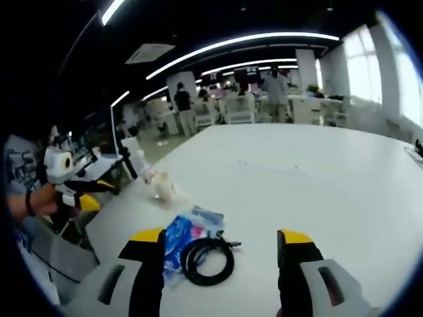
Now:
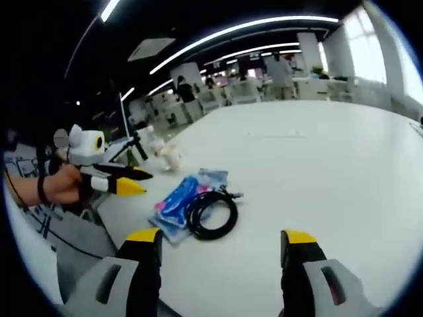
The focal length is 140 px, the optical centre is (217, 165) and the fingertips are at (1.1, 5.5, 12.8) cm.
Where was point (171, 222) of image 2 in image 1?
[166, 266]
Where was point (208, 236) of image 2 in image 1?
[204, 282]
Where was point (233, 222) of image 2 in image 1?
[230, 270]
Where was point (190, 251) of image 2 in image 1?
[186, 295]
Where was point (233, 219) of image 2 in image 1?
[229, 268]
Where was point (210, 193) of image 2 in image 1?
[205, 240]
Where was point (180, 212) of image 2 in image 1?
[175, 256]
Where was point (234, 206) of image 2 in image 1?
[231, 254]
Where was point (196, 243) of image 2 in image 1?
[193, 287]
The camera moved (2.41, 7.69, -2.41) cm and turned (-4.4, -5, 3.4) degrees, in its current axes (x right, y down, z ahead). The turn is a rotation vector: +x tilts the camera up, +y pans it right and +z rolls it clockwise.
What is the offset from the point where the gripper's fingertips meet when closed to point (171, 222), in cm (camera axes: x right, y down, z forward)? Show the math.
Match in image 1: (166, 266)
Lens distortion: too large to triangulate
Estimated depth ≈ 26.3 cm
Right of the camera ≈ -9.6 cm
Down from the camera ≈ 11.8 cm
Offset = (right, down, depth) − fingertips = (-9.6, 11.8, 26.3) − (1.1, 5.5, 12.8) = (-10.7, 6.3, 13.5) cm
Between the fingers? no
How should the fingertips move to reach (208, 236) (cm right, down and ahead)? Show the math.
Match in image 1: (204, 282)
Lens distortion: too large to triangulate
Estimated depth ≈ 23.5 cm
Right of the camera ≈ -1.7 cm
Down from the camera ≈ 13.1 cm
Offset = (right, down, depth) − fingertips = (-1.7, 13.1, 23.5) − (1.1, 5.5, 12.8) = (-2.8, 7.6, 10.7) cm
Between the fingers? no
